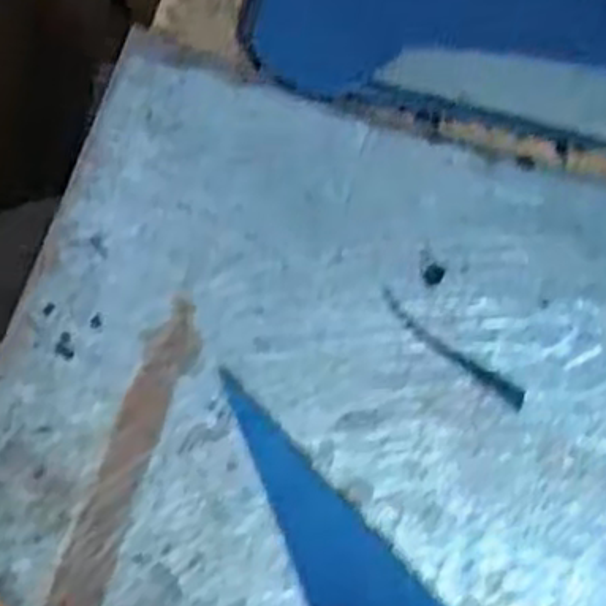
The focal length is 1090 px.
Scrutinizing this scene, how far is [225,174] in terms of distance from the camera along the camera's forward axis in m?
0.403

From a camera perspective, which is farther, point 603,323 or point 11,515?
point 603,323

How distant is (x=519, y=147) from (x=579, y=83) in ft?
0.116

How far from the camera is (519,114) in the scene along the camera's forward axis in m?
0.413

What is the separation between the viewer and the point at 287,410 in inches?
14.58

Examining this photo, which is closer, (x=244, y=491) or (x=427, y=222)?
(x=244, y=491)

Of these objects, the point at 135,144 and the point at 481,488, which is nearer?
the point at 481,488

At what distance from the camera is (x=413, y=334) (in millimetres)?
382

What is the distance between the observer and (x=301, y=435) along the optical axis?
0.368 meters

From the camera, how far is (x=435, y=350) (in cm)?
38.1

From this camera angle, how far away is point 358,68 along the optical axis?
16.14 inches

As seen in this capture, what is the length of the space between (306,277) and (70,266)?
84 millimetres

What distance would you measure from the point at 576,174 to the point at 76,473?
0.211 m

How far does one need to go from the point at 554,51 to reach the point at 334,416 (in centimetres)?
16.9

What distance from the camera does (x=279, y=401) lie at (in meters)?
0.371

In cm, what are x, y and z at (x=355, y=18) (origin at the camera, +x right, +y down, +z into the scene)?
(2.0, -10.7, 41.4)

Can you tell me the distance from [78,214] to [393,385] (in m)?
0.129

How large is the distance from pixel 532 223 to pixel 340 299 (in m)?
0.077

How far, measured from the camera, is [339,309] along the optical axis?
38.5 cm

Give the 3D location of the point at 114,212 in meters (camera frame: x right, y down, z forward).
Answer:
(-0.068, -0.033, 0.397)

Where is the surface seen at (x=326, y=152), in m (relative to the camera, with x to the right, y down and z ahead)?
(0.009, -0.055, 0.403)
